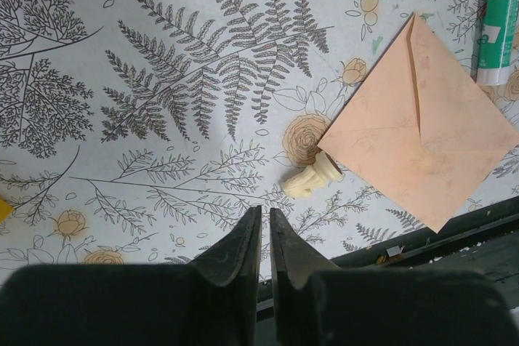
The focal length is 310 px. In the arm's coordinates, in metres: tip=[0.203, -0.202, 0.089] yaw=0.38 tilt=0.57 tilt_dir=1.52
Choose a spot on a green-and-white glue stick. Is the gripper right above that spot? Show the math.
Green-and-white glue stick: pixel (493, 67)
Going straight down, the gripper lands at: (236, 162)
Offset right in the picture ≈ 0.188 m
Offset up in the picture ≈ 0.065 m
Picture right, in the arm's axes = (cos(yaw), sin(yaw)) = (cos(0.38), sin(0.38)) = (0.929, 0.371)
Picture up, in the arm's axes = (-sin(yaw), cos(yaw)) = (-0.371, 0.929)
Move = offset right * picture right + offset up * picture up = 0.188 * (0.929, 0.371) + 0.065 * (-0.371, 0.929) = (0.151, 0.130) m
Target = tip + move = (0.203, -0.202) + (0.151, 0.130) = (0.354, -0.072) m
Length of the move = sqrt(0.151^2 + 0.130^2) = 0.199 m
Lined up (within 0.02 m)? 0.199 >= 0.02, so no
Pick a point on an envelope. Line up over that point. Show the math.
Envelope: pixel (420, 134)
Going straight down, the gripper lands at: (236, 162)
Offset right in the picture ≈ 0.147 m
Offset up in the picture ≈ 0.014 m
Picture right, in the arm's axes = (cos(yaw), sin(yaw)) = (cos(0.38), sin(0.38)) = (0.929, 0.371)
Picture up, in the arm's axes = (-sin(yaw), cos(yaw)) = (-0.371, 0.929)
Move = offset right * picture right + offset up * picture up = 0.147 * (0.929, 0.371) + 0.014 * (-0.371, 0.929) = (0.131, 0.068) m
Target = tip + move = (0.203, -0.202) + (0.131, 0.068) = (0.334, -0.134) m
Length of the move = sqrt(0.131^2 + 0.068^2) = 0.148 m
Lined up already (within 0.02 m)? 0.148 >= 0.02, so no
